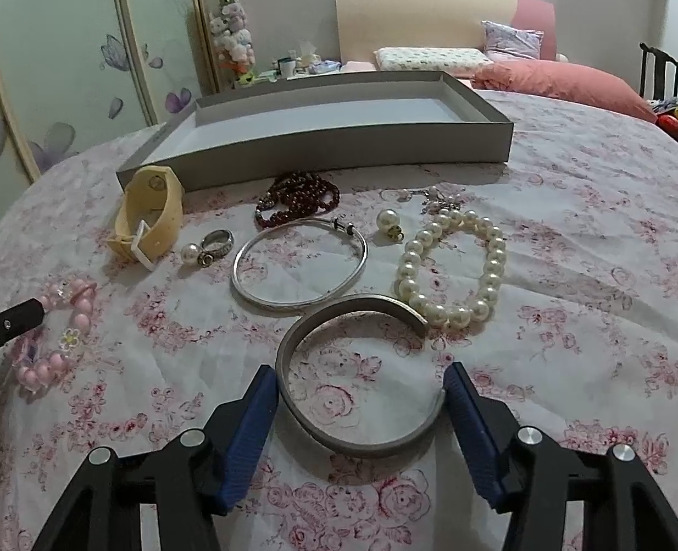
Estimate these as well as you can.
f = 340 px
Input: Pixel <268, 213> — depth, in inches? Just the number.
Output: 8
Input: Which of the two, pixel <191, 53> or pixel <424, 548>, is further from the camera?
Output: pixel <191, 53>
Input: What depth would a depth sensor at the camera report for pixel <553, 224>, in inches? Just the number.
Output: 7
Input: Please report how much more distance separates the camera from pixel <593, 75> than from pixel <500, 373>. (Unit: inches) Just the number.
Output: 30
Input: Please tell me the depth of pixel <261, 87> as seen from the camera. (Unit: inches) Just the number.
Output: 15
